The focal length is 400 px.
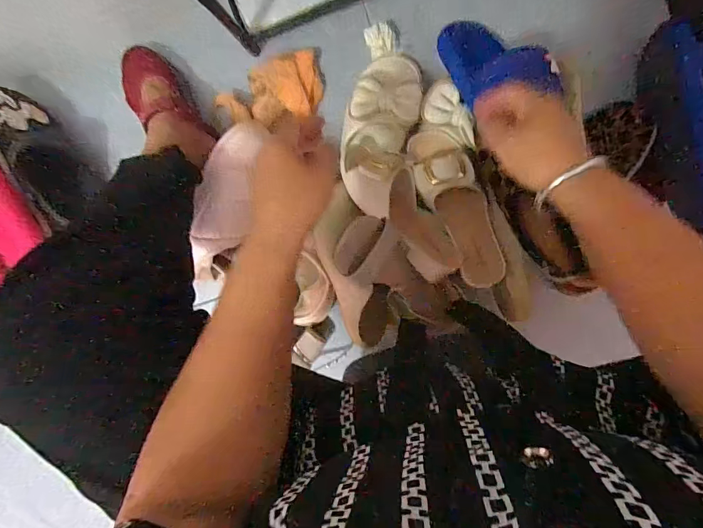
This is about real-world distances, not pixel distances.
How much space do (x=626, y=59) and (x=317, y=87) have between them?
46.5 cm

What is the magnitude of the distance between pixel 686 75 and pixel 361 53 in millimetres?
459

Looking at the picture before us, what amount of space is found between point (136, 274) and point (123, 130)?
401 mm

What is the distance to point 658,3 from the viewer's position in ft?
1.813

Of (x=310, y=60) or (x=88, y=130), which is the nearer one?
(x=310, y=60)

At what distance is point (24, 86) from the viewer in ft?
2.104

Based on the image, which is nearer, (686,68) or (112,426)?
(112,426)

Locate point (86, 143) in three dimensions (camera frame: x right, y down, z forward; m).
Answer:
(-0.473, -0.214, 0.715)

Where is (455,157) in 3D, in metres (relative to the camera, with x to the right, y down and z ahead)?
(0.133, -0.137, 0.514)

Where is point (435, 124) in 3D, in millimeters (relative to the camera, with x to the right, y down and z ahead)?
(116, -192, 551)

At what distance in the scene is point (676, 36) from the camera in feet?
1.807

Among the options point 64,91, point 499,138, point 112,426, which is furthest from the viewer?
point 64,91

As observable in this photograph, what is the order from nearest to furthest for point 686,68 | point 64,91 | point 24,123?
1. point 686,68
2. point 24,123
3. point 64,91

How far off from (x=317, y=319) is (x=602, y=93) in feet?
1.888

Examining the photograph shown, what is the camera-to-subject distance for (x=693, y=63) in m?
0.544

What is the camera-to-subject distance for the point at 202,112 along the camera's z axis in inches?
25.76

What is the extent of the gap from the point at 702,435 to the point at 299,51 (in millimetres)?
629

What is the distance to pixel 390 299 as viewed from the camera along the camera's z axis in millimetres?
557

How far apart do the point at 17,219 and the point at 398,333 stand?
0.577 meters

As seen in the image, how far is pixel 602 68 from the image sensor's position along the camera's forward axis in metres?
0.618

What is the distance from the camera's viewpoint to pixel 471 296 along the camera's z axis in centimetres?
54.8

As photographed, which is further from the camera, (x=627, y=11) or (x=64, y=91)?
(x=64, y=91)

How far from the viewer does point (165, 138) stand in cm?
52.8
